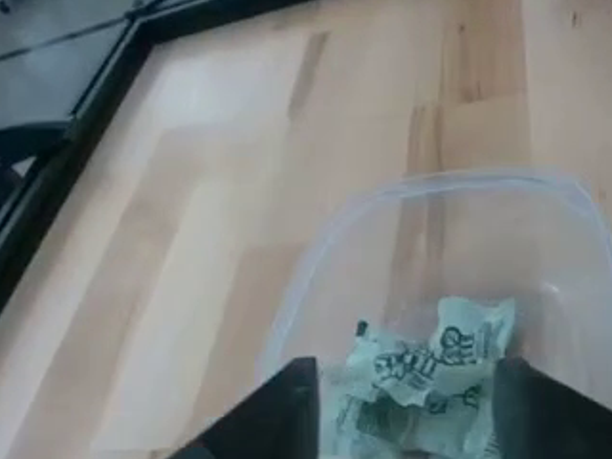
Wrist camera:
The horizontal offset in the image from the tool tip to the binned sachets near (x=440, y=358) is 2 cm right.
Along the tool axis, the binned sachets near (x=440, y=358) sits beyond the tool tip by 8 cm.
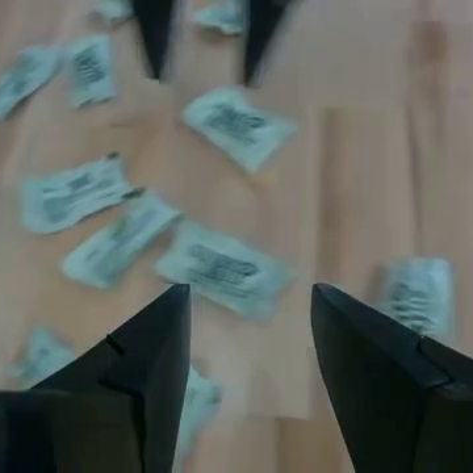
The horizontal offset in the image from the tool tip to the sachet is 1 cm left.
Along the tool axis, the sachet sits beyond the tool tip by 8 cm.
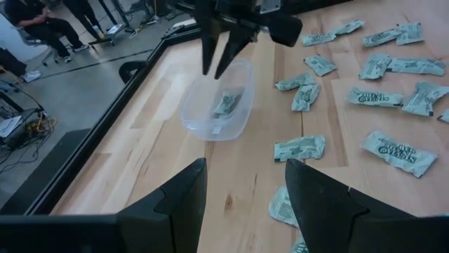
The horizontal offset in the image from the tool tip to the little green packets is 16 cm right.
Along the tool axis, the little green packets sits beyond the tool tip by 11 cm.
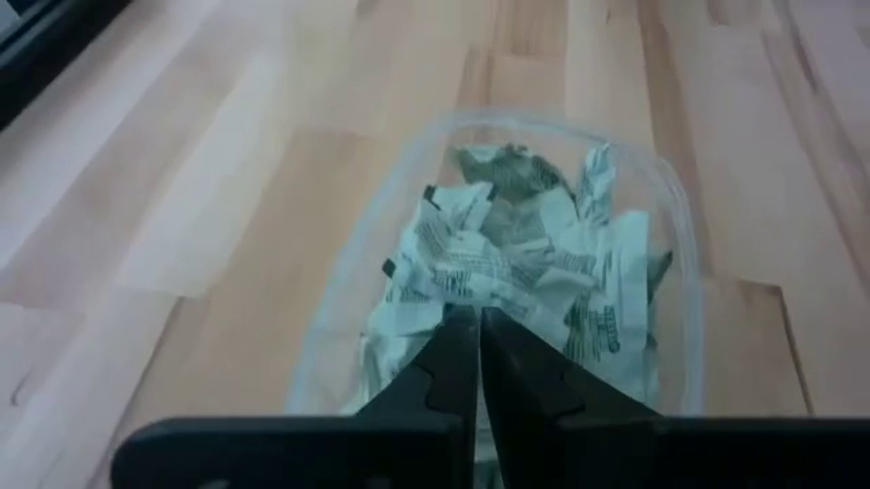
The horizontal offset in the image from the tool tip to the tub near (x=680, y=273) is 9 cm right.
Along the tool axis, the tub near (x=680, y=273) sits beyond the tool tip by 7 cm.
